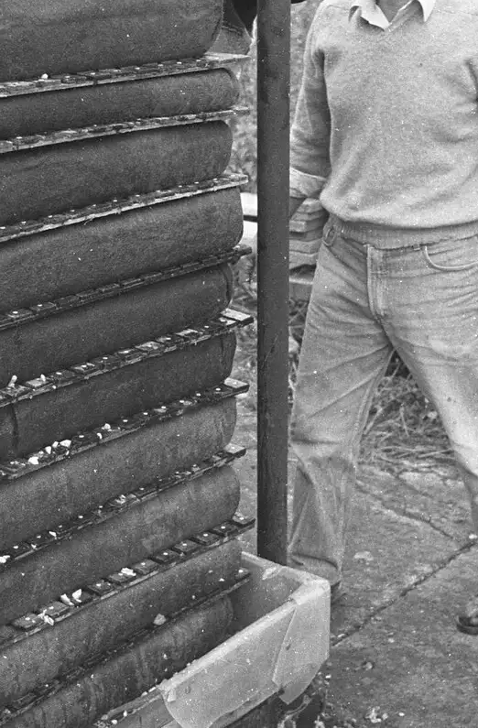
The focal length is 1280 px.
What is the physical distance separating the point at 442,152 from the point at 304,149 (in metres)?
0.50

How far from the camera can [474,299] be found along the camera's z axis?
3.50 meters

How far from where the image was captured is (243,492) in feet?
15.7

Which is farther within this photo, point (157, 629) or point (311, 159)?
point (311, 159)

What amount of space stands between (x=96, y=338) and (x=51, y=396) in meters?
0.15

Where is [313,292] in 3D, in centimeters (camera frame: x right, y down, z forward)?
(22, -21, 372)

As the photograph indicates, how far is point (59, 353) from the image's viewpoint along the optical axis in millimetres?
2386

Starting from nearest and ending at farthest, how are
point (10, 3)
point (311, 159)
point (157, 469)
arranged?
point (10, 3) < point (157, 469) < point (311, 159)

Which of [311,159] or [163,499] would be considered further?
[311,159]

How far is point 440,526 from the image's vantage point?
178 inches

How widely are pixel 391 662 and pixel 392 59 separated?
65.5 inches

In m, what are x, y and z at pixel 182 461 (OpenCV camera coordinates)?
(-0.12, 0.20, 2.68)

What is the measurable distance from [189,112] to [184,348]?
0.48 metres

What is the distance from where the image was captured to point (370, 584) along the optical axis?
4.10 m

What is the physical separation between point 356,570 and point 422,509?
1.79ft

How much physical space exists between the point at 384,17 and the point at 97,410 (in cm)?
153

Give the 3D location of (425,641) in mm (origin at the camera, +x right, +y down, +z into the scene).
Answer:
(536, 798, 3755)

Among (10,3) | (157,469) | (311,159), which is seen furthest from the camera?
(311,159)

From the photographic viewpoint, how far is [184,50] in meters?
2.55

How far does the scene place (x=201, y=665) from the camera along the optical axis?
8.51 ft

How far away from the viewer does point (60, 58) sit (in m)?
2.30

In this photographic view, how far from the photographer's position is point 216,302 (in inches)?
107
